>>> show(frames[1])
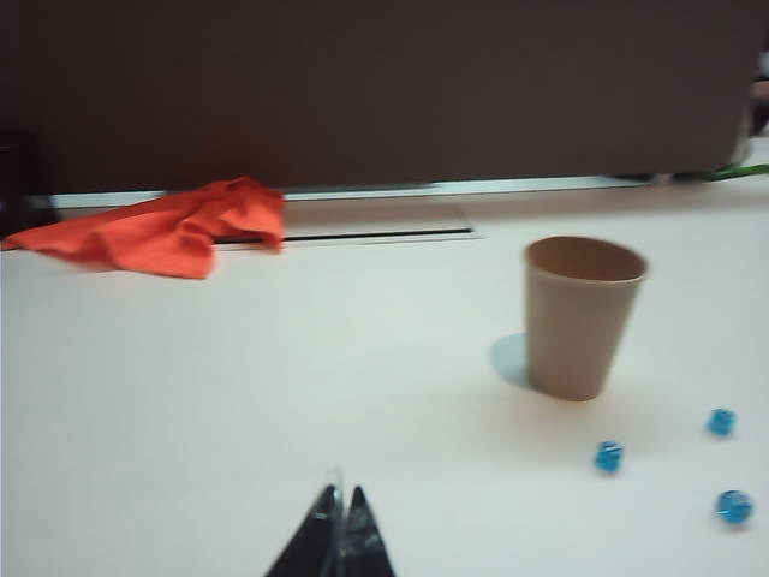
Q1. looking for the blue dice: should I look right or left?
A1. right

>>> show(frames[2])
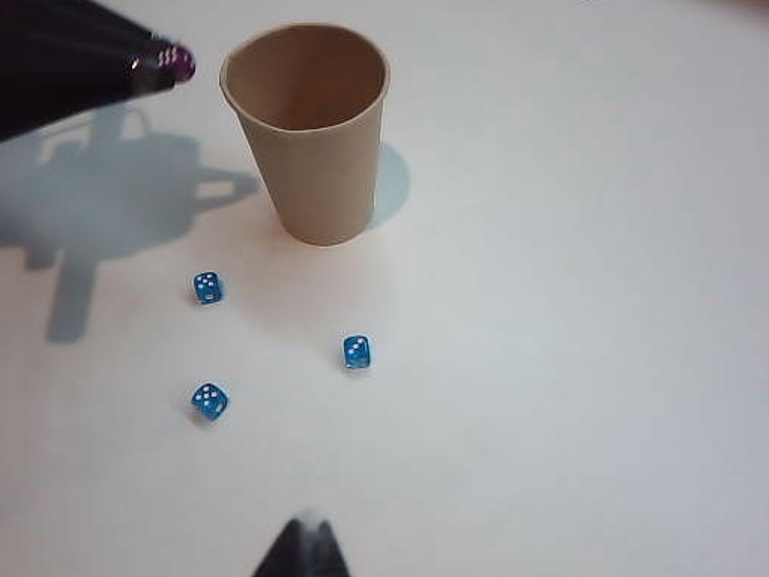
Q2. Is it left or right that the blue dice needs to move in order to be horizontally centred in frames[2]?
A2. right

